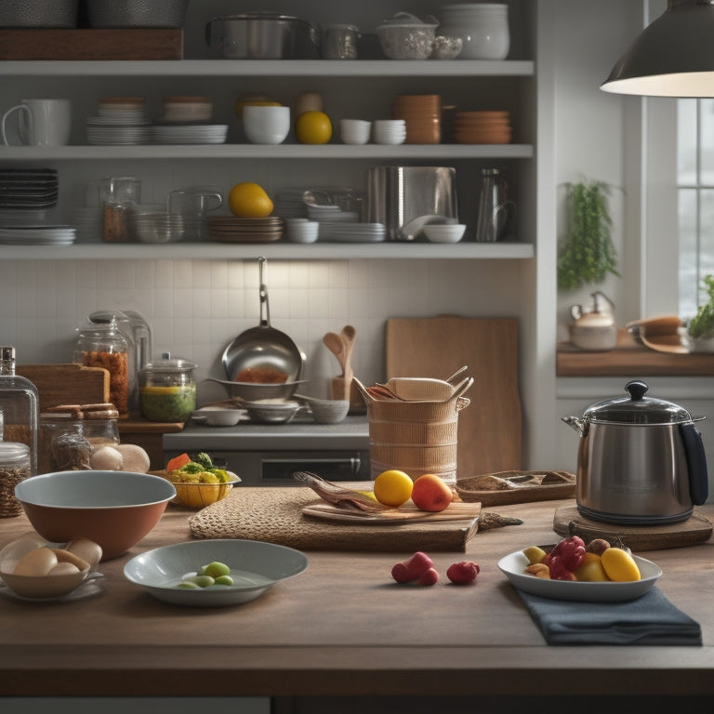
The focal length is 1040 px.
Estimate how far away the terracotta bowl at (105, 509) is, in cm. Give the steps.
Edges: (15, 488), (175, 494)
Physical size ≈ 28.1 cm
Size in pixels = √((175 - 15)² + (494 - 488)²) = 160 px
Depth = focal length × physical size / size in pixels = 1040 × 28.1 / 160 = 182.7 cm
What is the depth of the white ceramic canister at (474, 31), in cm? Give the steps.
Edges: (439, 30), (509, 30)
Physical size ≈ 25.5 cm
Size in pixels = 509 - 439 = 70 px
Depth = focal length × physical size / size in pixels = 1040 × 25.5 / 70 = 378.9 cm
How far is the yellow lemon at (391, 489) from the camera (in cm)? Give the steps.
Edges: (373, 488), (412, 488)
Physical size ≈ 7.7 cm
Size in pixels = 412 - 373 = 39 px
Depth = focal length × physical size / size in pixels = 1040 × 7.7 / 39 = 205.3 cm
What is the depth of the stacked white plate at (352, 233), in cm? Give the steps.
Edges: (319, 231), (386, 233)
Physical size ≈ 25.0 cm
Size in pixels = √((386 - 319)² + (233 - 231)²) = 67 px
Depth = focal length × physical size / size in pixels = 1040 × 25.0 / 67 = 388.1 cm
